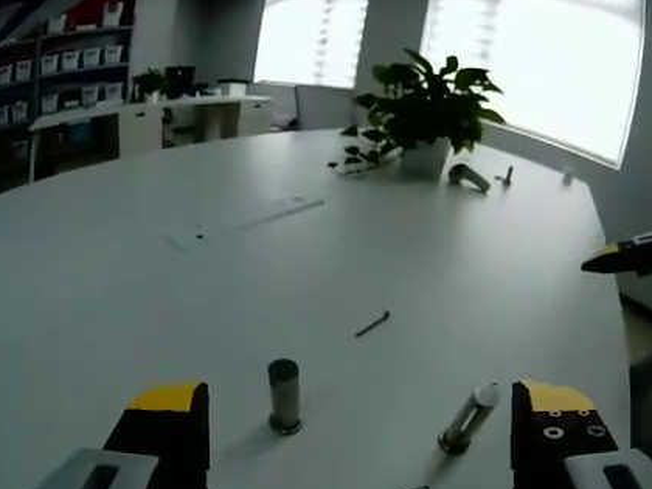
Prompt: Checking: how far is the spot at column 157, row 404 from my camera right now? No need to be exact. Tell me briefly.
Response: 3 inches from the camera.

Prompt: Who's farther from the camera here, the spot at column 457, row 224 or the spot at column 336, row 482? Answer in a sentence.
Response: I think the spot at column 457, row 224.

Prompt: Between the spot at column 336, row 482 and the spot at column 157, row 404, what's the distance? No need to be exact. Tell me briefly.
Response: Roughly 6 inches.

Prompt: distance from camera to the spot at column 384, row 114? No need to be exact. Tell me briefly.
Response: Approximately 34 inches.

Prompt: Depth of the spot at column 412, row 329 from the viewer? No need to be exact. Tell me briefly.
Response: Depth: 13 inches.

